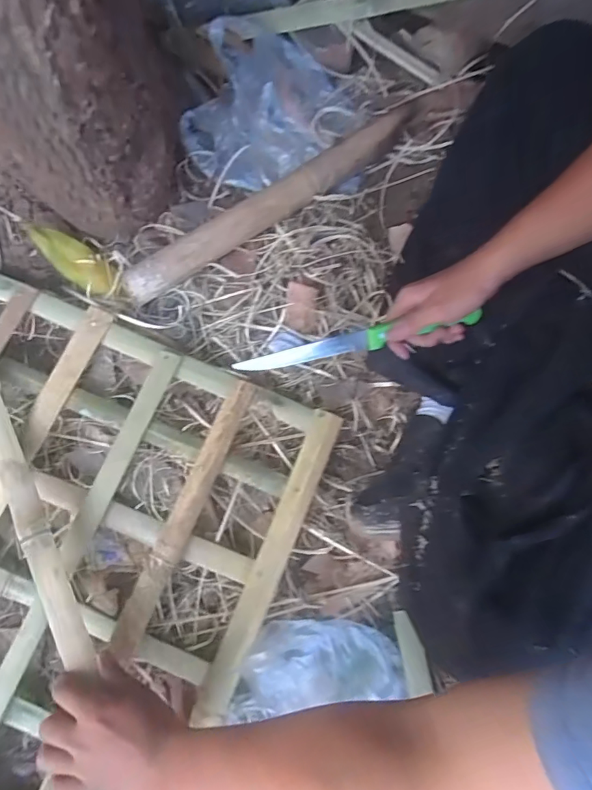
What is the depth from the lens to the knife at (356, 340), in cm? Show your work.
Edge pixels: (242, 371), (482, 310)
True size across the line of sight ≈ 25.8 cm
Size in the image = √((482 - 242)² + (371 - 310)²) = 248 px
Focal length ≈ 460 px
Depth = focal length × true size / size in the image = 460 × 25.8 / 248 = 47.9 cm
